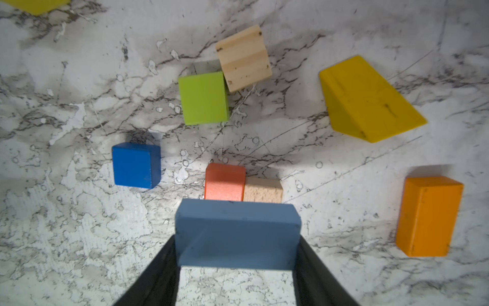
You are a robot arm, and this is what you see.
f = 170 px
Prompt: In this picture, how far from the camera is the orange brick at <432, 196> (millimeters)?
Response: Looks like 122 mm.

Prompt: Would you mind estimating how wide the tan cube at <242, 51> is (millimeters)?
Response: Around 29 mm across.

Prompt: Can you estimate how far the tan cube at <242, 51> is from the orange brick at <432, 196> (millimeters)?
Response: The distance is about 164 mm.

